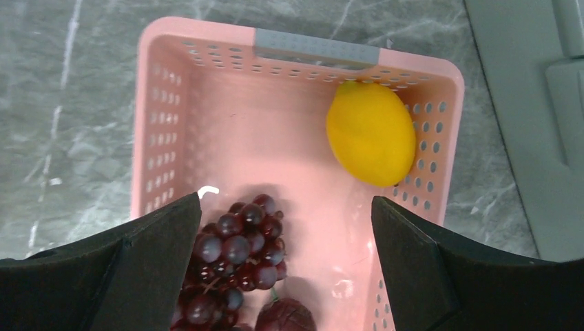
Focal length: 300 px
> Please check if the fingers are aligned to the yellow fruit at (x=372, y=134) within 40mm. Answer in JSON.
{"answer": false}
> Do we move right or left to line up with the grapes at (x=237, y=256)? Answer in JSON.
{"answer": "left"}
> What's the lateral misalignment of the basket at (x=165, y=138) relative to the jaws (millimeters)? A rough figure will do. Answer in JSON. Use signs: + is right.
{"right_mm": -89}
